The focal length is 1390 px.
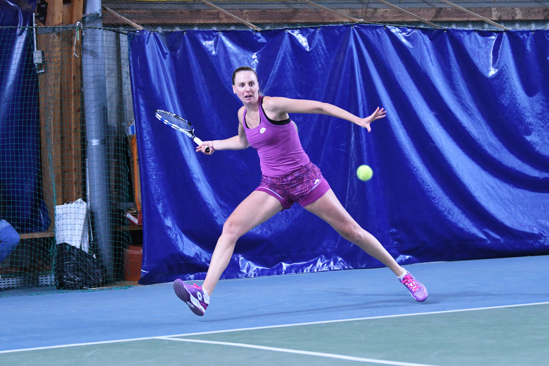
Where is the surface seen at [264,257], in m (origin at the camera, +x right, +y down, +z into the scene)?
(-0.11, 0.78, 14.57)

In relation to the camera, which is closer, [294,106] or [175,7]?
[294,106]

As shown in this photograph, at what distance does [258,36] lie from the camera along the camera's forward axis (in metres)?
14.6

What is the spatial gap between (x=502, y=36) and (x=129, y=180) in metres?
4.53

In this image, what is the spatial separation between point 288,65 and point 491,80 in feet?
8.21

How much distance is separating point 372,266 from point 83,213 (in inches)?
126

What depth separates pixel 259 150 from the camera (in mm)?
9399

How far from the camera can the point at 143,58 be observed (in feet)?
45.9

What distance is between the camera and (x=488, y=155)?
1550 centimetres

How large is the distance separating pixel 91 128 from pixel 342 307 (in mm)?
5129

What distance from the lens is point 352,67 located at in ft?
48.6

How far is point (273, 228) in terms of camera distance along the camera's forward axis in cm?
1459

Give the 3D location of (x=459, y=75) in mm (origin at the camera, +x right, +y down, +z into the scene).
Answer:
(2066, -1196, 15489)

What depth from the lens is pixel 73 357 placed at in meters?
6.88

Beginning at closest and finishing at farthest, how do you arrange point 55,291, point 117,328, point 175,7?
point 117,328, point 55,291, point 175,7

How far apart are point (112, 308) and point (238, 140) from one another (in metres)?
1.85

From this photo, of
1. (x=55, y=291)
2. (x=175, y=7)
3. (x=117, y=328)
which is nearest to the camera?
(x=117, y=328)

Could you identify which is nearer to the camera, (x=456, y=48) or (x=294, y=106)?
(x=294, y=106)

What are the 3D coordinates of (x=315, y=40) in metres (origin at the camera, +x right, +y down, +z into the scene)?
(0.44, -1.51, 14.76)

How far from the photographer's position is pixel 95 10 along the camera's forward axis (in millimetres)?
14268

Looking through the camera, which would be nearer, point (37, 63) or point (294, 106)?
point (294, 106)

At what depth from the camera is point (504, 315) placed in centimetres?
819

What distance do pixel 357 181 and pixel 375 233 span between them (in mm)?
589
